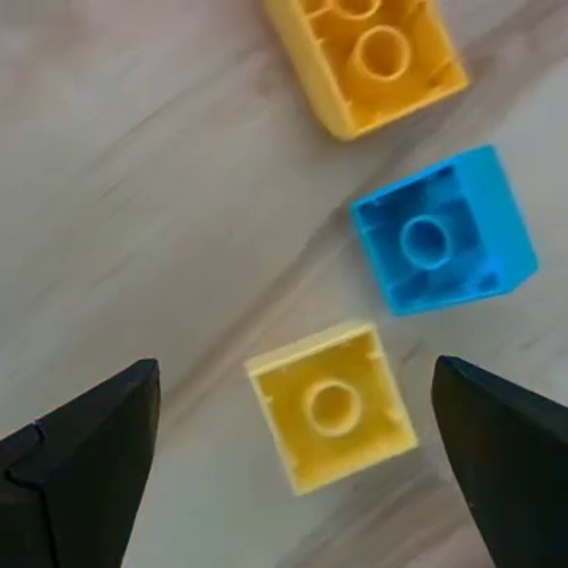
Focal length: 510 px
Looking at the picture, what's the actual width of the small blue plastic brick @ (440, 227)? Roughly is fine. 4 centimeters.
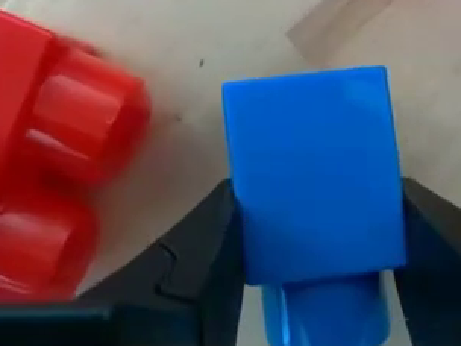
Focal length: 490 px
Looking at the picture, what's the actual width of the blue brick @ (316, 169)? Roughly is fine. 3 centimeters.
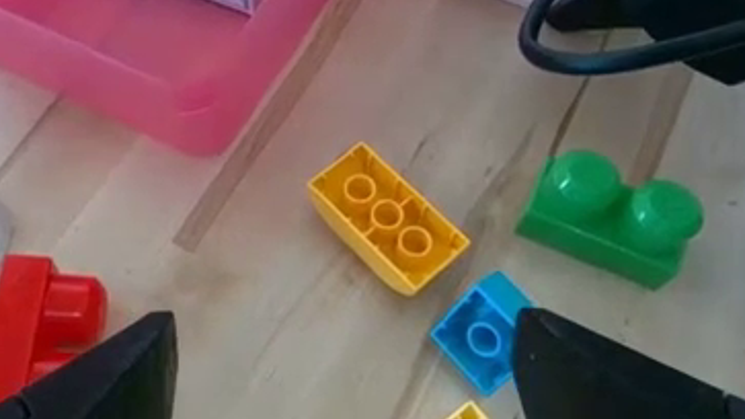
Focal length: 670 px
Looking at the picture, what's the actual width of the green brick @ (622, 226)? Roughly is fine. 3 centimeters.
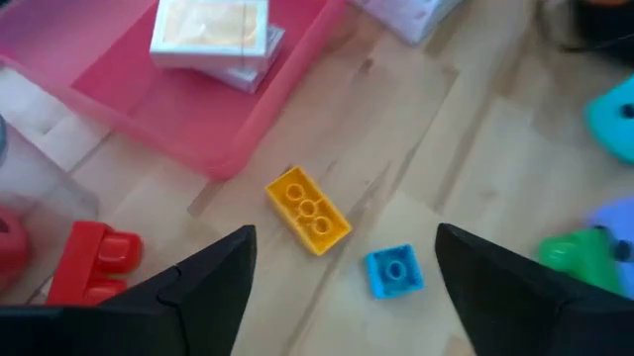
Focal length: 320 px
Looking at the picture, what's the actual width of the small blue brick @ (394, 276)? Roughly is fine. 4 centimeters.
